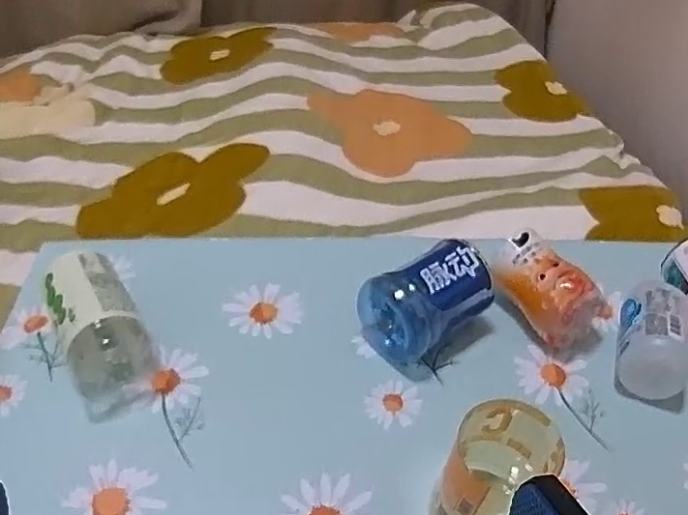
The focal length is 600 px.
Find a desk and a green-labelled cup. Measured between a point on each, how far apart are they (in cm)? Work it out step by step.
Desk: pixel (322, 430), depth: about 39.0 cm
Green-labelled cup: pixel (98, 333), depth: about 38.7 cm
Gap in the image plane: about 16.2 cm
Depth gap = 39.0 - 38.7 = 0.3 cm
Straight-line distance = sqrt(gap in the image plane^2 + depth gap^2) = sqrt(16.2^2 + 0.3^2) = 16.2 cm
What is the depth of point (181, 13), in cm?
139.5
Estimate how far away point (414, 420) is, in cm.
39.1
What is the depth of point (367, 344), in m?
0.440
